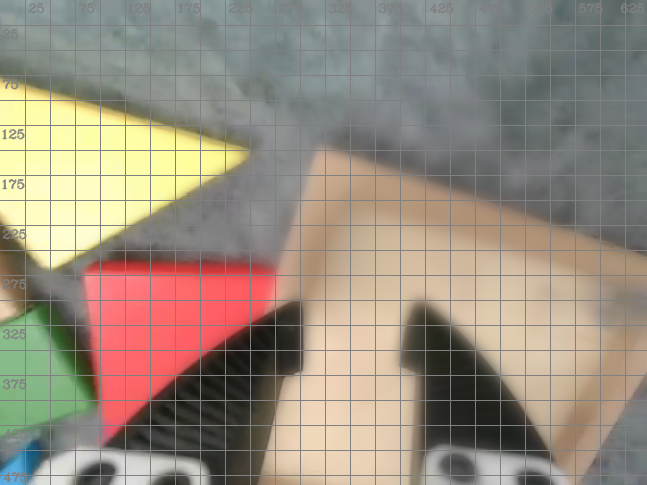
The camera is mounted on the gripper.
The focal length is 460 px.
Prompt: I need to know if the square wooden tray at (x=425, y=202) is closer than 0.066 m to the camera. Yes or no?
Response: No

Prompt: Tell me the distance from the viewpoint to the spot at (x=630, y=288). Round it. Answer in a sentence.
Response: Relative to the camera, the spot at (x=630, y=288) sits at a depth of 0.14 m.

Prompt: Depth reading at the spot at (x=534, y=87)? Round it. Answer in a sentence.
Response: The camera is separated from the spot at (x=534, y=87) by 0.13 m.

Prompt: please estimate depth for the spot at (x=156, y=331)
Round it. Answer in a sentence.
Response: The spot at (x=156, y=331) lies at roughly 0.14 m from the camera.

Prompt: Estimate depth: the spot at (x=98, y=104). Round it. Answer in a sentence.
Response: Looking through the camera, the spot at (x=98, y=104) is about 0.13 m away.

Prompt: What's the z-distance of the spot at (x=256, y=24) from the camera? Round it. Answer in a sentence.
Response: Relative to the camera, the spot at (x=256, y=24) sits at a depth of 0.12 m.

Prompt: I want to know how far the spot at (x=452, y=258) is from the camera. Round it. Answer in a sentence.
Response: From the look of it, the spot at (x=452, y=258) is 0.14 m from the camera.

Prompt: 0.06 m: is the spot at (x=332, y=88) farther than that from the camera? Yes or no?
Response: Yes

